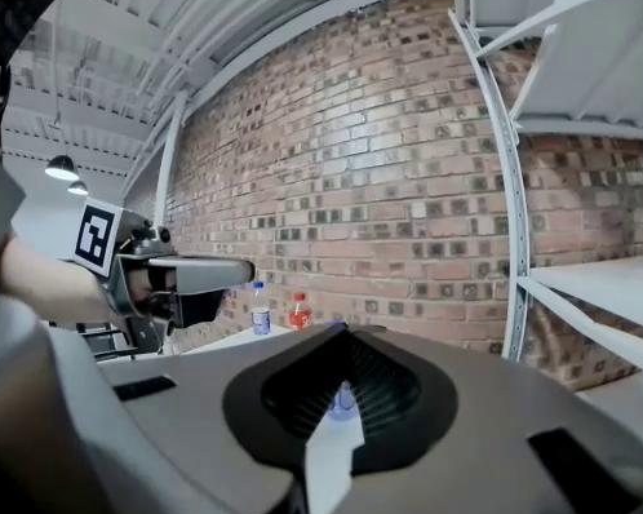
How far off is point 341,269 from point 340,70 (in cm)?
85.4

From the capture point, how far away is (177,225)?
1.51m

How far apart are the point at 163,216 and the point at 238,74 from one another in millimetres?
1348

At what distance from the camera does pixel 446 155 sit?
1.517 ft

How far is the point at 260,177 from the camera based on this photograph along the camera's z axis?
0.89 meters

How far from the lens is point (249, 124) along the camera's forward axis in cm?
94.1

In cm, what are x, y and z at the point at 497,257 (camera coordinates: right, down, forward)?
(48.4, 2.0, 42.0)

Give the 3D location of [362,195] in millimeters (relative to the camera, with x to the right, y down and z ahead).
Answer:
(135, -205, 621)

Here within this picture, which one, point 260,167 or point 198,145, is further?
point 198,145

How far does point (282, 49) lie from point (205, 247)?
1.36 metres

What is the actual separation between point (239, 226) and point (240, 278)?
903 mm

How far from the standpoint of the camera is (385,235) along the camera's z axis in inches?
23.25

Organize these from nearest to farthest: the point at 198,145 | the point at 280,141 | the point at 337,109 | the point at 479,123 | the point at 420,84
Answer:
1. the point at 479,123
2. the point at 420,84
3. the point at 337,109
4. the point at 280,141
5. the point at 198,145

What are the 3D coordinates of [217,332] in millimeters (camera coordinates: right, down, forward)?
(-674, 501, 1201)

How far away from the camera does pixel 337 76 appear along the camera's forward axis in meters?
0.63

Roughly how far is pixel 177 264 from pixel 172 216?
1.95m

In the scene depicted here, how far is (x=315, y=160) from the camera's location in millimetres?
712

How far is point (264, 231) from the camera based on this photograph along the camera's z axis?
0.89 metres

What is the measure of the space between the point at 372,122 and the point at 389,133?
85 mm

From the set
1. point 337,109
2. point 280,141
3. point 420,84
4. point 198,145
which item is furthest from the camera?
point 198,145

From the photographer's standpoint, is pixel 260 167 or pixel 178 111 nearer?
pixel 260 167

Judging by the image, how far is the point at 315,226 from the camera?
730 millimetres

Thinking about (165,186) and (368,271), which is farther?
(165,186)
